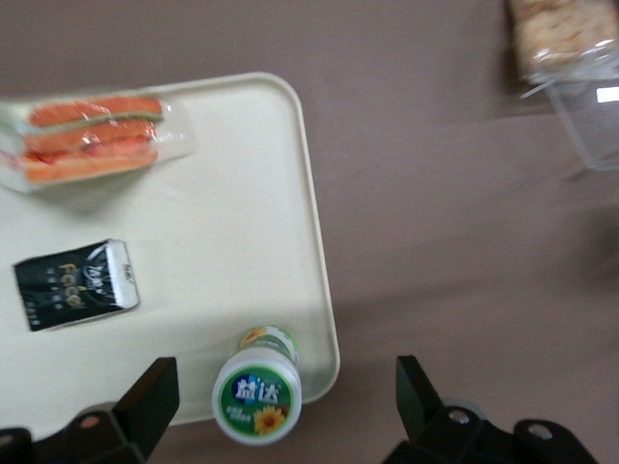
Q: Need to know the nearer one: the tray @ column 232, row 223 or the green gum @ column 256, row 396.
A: green gum
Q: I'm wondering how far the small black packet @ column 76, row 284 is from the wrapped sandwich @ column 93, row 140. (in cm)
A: 10.8
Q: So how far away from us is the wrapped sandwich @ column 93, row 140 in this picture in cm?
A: 23.8
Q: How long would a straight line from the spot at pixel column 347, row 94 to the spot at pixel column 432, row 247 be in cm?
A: 14.7
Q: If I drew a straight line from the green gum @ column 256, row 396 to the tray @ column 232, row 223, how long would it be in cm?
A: 15.5
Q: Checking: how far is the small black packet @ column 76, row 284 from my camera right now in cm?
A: 27.2
